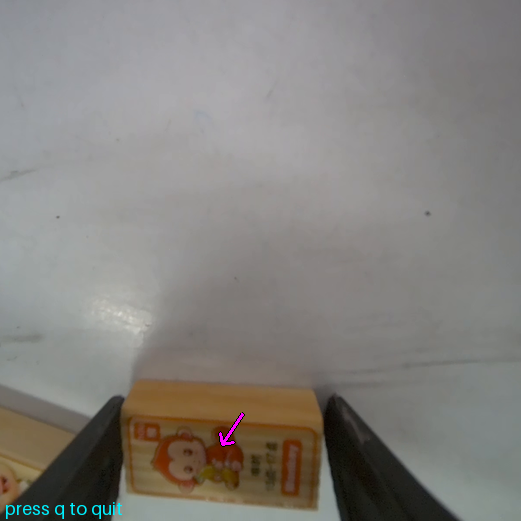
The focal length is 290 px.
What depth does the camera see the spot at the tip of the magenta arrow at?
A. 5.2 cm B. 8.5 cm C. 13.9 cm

B. 8.5 cm

